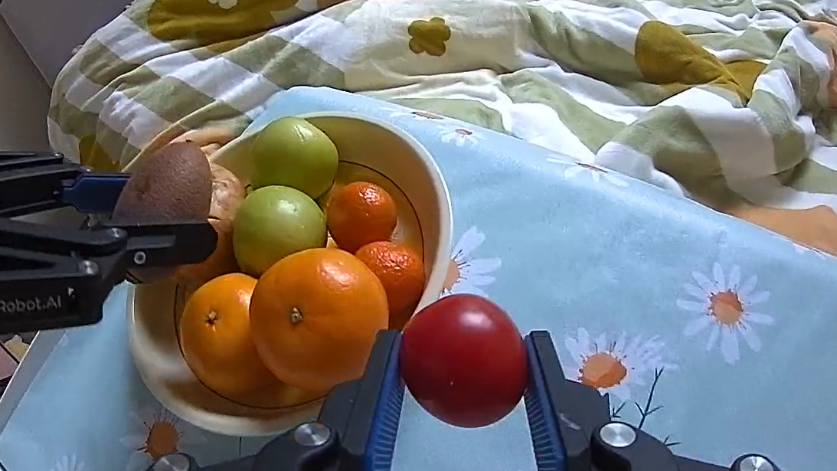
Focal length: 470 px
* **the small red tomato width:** 29 millimeters
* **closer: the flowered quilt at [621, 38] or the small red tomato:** The small red tomato
